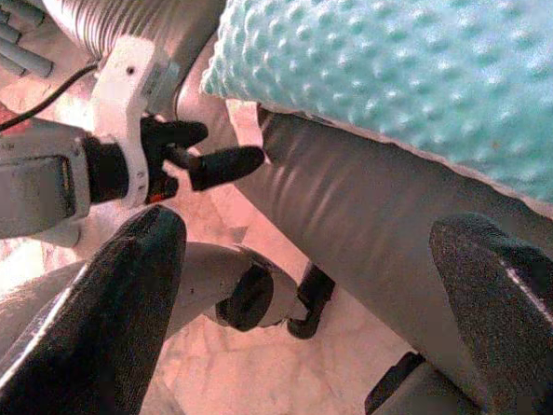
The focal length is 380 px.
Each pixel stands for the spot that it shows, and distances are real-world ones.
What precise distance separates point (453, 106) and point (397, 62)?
0.038 meters

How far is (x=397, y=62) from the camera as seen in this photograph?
0.632 feet

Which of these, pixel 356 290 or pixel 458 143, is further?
pixel 356 290

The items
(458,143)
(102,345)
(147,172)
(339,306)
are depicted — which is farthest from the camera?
(339,306)

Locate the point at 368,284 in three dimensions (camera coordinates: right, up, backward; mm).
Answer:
(78, -65, -316)

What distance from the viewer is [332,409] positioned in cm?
74.1

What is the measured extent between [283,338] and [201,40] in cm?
61.4

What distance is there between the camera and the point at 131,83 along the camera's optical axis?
0.257 meters

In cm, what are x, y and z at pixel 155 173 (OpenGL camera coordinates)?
(-9.5, 2.6, -29.5)

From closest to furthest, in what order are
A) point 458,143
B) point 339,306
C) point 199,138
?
1. point 458,143
2. point 199,138
3. point 339,306

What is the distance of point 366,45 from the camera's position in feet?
0.663

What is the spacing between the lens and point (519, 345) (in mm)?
68

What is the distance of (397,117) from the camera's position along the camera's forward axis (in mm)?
205

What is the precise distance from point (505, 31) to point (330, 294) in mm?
653

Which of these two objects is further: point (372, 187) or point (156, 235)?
point (372, 187)

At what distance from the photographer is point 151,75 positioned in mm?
263

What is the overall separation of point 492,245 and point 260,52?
0.755ft

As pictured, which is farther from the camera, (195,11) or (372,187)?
(195,11)

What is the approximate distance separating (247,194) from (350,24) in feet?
0.800

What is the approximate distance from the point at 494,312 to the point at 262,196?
322mm

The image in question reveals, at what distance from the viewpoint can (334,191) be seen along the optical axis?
1.055 ft

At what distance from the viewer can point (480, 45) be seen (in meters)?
0.164

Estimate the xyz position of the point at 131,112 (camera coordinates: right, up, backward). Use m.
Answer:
(-0.101, 0.067, -0.261)
